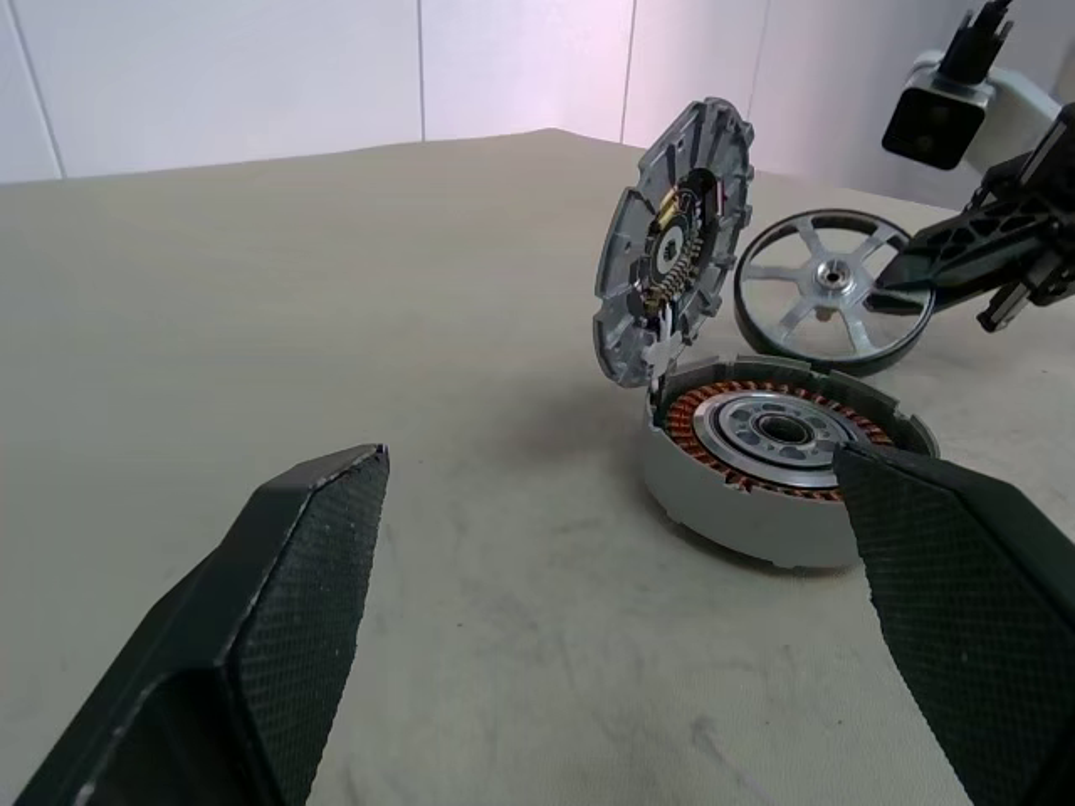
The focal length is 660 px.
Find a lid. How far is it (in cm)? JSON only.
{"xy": [681, 219], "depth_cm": 20.4}
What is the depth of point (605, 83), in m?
0.871
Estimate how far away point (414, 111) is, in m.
0.762
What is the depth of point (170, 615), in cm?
6.1
